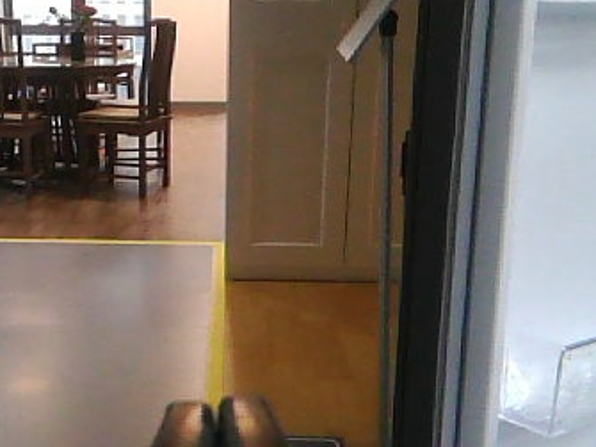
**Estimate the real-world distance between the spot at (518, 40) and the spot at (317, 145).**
2.79 metres

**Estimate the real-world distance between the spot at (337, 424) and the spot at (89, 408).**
0.67 metres

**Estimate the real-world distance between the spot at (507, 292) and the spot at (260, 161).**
2.78 metres

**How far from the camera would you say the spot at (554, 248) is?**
0.87 metres

